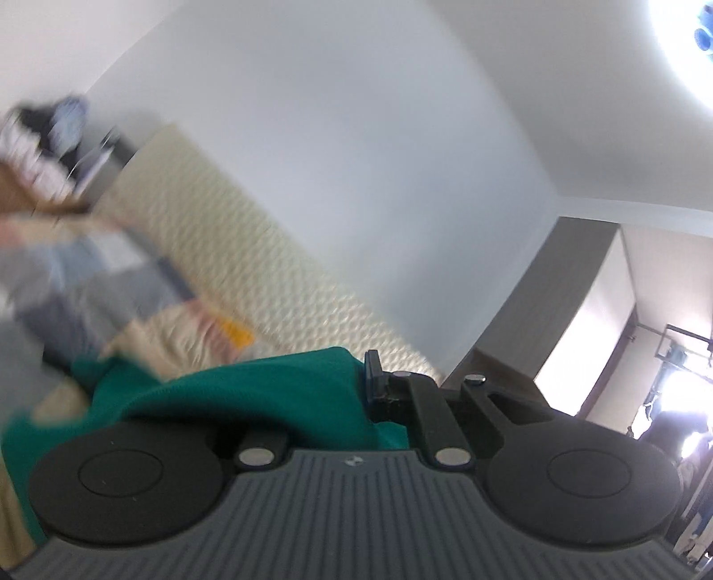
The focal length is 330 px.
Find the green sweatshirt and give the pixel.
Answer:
(232, 401)

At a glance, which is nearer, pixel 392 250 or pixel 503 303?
pixel 392 250

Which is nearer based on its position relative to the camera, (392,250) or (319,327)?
(319,327)

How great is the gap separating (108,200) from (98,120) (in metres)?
0.48

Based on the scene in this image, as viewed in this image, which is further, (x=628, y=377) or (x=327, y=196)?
(x=628, y=377)

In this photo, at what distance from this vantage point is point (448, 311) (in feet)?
6.83

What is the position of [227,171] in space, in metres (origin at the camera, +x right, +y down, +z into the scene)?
(-0.615, -0.515, 1.450)

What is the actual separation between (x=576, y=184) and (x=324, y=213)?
2015 mm

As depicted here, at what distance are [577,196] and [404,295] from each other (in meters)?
1.75

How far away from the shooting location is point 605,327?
2007 mm

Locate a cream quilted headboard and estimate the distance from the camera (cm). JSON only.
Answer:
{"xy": [232, 249], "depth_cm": 135.8}

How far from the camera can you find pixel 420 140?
5.994ft

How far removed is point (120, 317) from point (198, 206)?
70.0cm

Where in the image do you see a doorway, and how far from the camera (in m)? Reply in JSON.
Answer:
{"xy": [626, 372], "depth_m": 2.451}

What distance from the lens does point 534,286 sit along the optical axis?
2.19 m

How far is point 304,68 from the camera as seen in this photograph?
150.7cm

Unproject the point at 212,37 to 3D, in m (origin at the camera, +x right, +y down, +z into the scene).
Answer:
(-0.748, -1.251, 1.279)

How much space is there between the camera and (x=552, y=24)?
123.9 cm

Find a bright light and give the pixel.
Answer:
[686, 48]

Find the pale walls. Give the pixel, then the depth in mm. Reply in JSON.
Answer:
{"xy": [356, 155], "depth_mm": 1703}

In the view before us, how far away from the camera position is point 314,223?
1.66m

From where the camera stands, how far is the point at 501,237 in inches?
86.12
